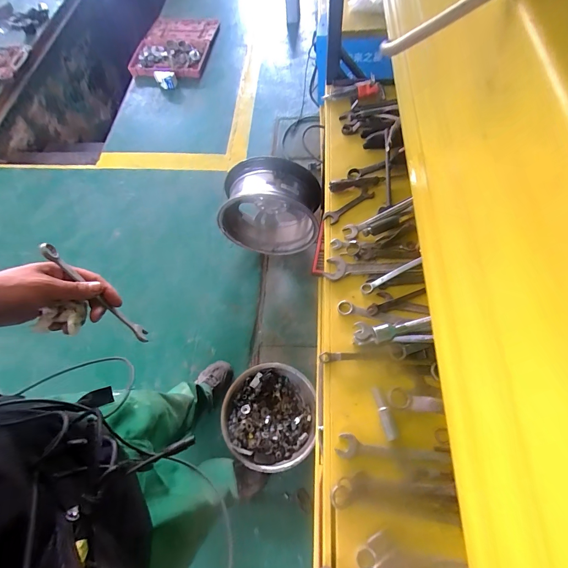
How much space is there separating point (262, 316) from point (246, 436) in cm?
47.9

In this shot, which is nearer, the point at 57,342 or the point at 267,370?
the point at 267,370

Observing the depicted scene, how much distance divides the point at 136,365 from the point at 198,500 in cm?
89.4

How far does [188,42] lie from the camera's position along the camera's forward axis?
7.071 feet

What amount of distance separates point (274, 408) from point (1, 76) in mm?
2611

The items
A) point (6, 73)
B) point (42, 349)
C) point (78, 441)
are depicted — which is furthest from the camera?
point (6, 73)

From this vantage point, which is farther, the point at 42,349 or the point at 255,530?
the point at 42,349

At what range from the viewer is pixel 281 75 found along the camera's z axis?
208.9cm

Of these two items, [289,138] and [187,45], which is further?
[187,45]

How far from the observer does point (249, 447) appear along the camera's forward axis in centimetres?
110.7

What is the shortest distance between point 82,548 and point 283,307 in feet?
3.632

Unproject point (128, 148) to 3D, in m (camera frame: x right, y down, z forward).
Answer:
(-1.027, -0.893, 2.128)

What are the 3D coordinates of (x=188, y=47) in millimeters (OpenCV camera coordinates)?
(-617, -1528, 2081)

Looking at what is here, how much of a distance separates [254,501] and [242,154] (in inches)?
59.91

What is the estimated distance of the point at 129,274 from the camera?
1477 mm

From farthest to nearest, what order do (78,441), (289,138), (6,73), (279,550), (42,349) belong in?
1. (6,73)
2. (289,138)
3. (42,349)
4. (279,550)
5. (78,441)

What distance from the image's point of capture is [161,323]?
1.394 meters

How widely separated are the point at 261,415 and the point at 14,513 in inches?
40.07

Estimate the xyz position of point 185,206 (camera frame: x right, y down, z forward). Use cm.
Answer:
(-51.3, -40.6, 168.0)

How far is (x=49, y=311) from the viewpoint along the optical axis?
393 millimetres

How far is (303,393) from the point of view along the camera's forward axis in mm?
1237

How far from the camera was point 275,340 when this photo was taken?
1356 millimetres

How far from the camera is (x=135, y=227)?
64.07 inches
